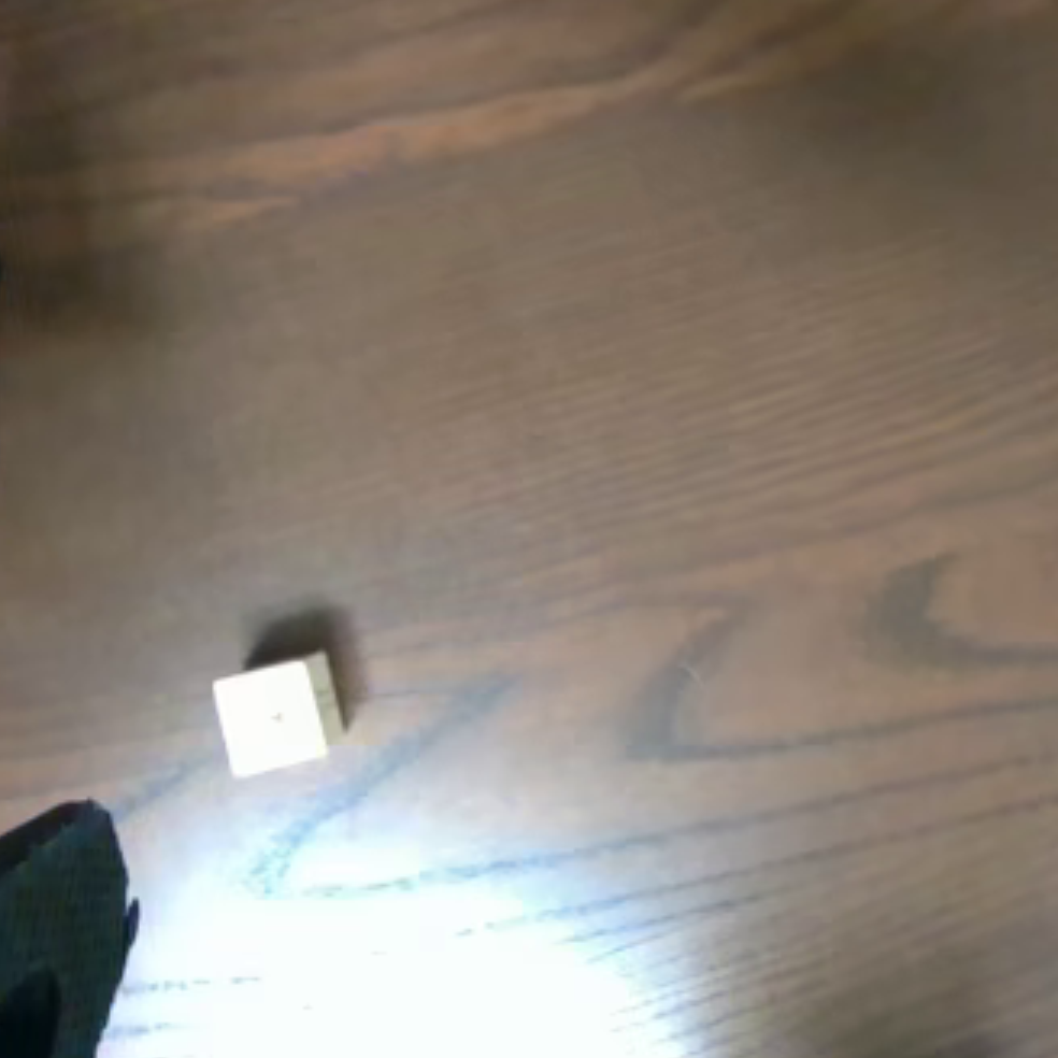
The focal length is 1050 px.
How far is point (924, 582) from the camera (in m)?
0.366
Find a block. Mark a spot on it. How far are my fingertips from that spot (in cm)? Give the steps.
Where the fingertips would meet: pixel (613, 879), depth ≈ 9.5 cm
Block: pixel (279, 704), depth ≈ 32.8 cm
Ahead = object depth - fingertip depth = 32.8 - 9.5 = 23.3 cm
Right of the fingertips ≈ -10.6 cm
Down from the fingertips ≈ 3.1 cm
Distance = √(ahead² + right² + down²) = √(23.3² + (-10.6)² + 3.1²) = 25.8 cm
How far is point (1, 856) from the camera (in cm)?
8.1
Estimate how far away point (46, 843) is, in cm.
8.5
